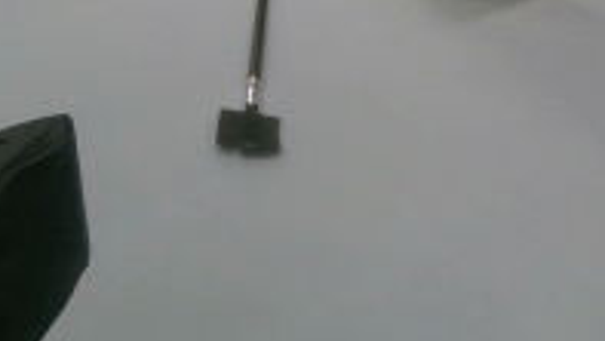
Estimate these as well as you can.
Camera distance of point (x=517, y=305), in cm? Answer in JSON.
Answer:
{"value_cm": 21.2}
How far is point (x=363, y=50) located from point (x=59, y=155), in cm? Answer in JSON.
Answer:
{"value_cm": 25.8}
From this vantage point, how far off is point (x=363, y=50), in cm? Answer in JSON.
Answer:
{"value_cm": 32.9}
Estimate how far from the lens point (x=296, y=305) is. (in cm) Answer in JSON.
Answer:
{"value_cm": 21.0}
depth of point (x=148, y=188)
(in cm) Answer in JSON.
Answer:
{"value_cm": 24.8}
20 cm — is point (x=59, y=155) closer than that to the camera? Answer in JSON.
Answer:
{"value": true}
